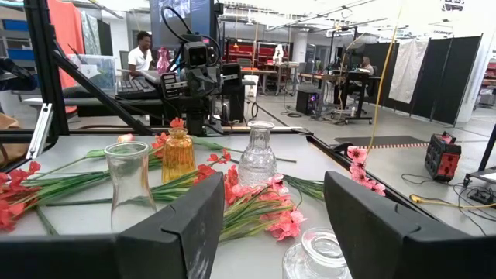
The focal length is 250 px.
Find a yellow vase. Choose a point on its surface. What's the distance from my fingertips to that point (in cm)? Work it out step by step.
Where the fingertips would meet: pixel (275, 183), depth ~ 10.9 cm
Yellow vase: pixel (178, 160), depth ~ 46.2 cm
Ahead = object depth - fingertip depth = 46.2 - 10.9 = 35.3 cm
Right of the fingertips ~ -14.4 cm
Down from the fingertips ~ 1.7 cm
Straight-line distance = sqrt(ahead**2 + right**2 + down**2) = sqrt(35.3**2 + (-14.4)**2 + 1.7**2) = 38.2 cm
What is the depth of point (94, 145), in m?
0.682
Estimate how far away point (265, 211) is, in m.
0.382
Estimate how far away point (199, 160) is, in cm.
62.6
